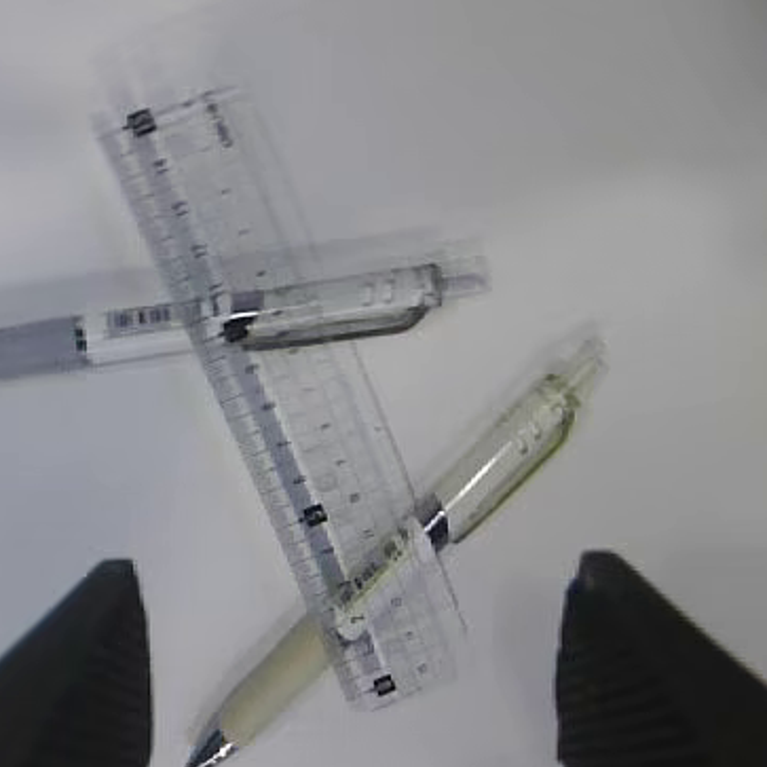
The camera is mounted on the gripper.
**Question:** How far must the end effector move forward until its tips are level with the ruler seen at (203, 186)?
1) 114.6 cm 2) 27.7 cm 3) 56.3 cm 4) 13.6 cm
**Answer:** 4

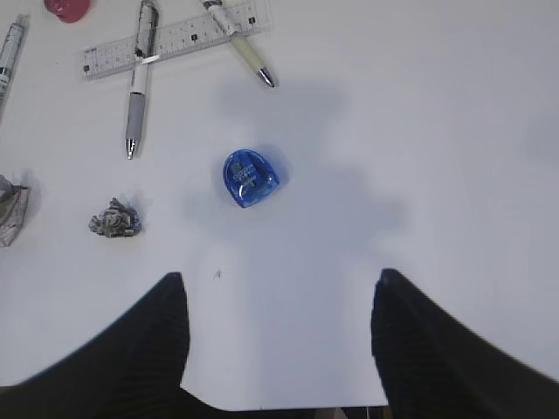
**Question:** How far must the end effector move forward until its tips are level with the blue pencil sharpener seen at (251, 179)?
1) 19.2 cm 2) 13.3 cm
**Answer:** 1

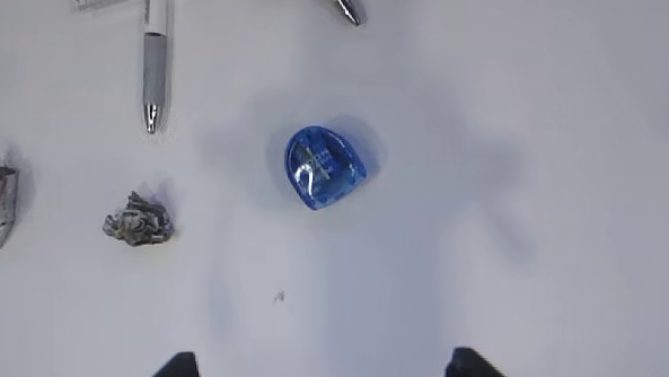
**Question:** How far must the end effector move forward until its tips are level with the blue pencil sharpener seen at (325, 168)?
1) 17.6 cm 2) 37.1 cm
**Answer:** 1

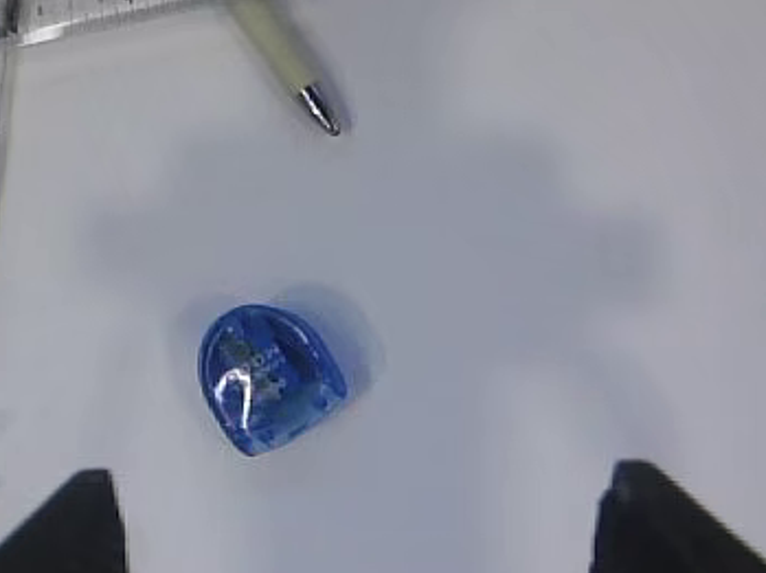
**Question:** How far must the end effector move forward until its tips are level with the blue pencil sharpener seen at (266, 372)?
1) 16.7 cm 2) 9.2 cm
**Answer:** 1

